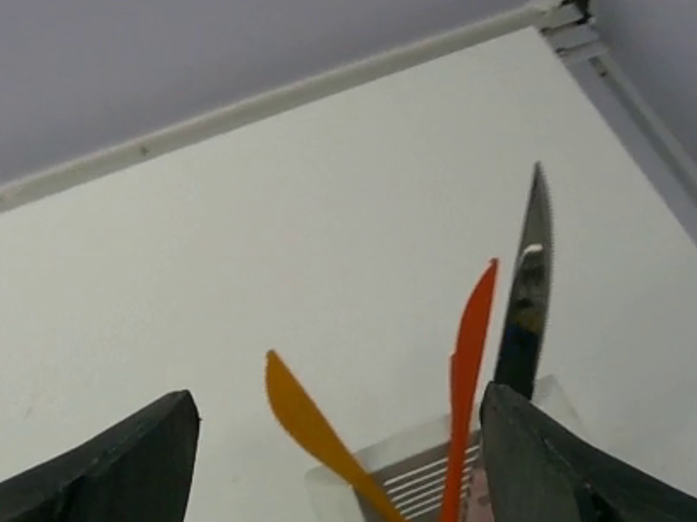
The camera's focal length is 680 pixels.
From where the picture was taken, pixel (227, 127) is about 574 mm away.
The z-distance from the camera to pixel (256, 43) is 563 mm.
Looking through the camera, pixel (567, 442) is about 105 mm away.
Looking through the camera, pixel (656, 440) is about 365 mm away.
